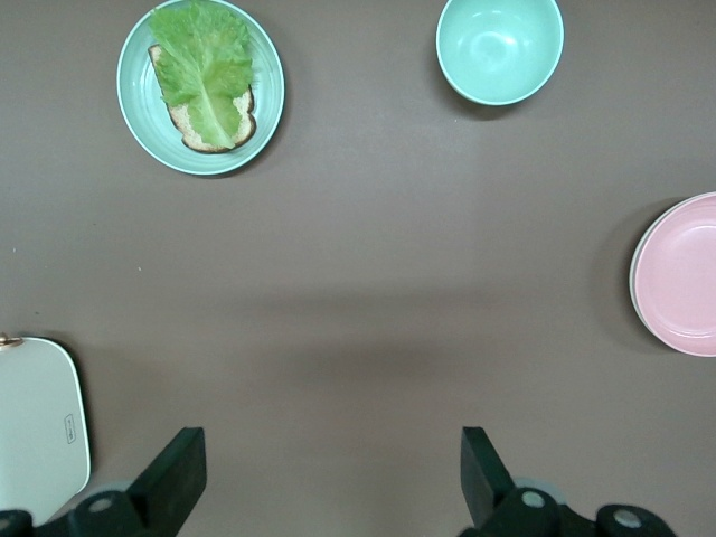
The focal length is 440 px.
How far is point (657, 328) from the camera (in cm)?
52.9
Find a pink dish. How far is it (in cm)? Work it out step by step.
Pixel: (681, 275)
Edge pixels: (672, 207), (672, 347)
Size in pixels = 347 - 207 = 140 px
Real size ≈ 17.2 cm
Distance from the camera = focal length · real size / size in pixels = 440 · 17.2 / 140 = 54.1 cm
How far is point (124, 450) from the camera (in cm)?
60.9
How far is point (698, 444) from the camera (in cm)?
57.4
